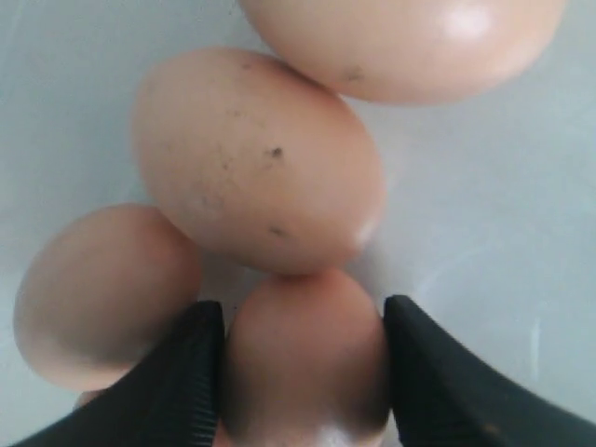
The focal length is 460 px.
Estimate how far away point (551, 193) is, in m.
0.111
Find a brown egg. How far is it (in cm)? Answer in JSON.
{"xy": [257, 160], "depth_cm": 8.1}
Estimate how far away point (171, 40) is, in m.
0.128
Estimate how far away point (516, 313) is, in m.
0.122
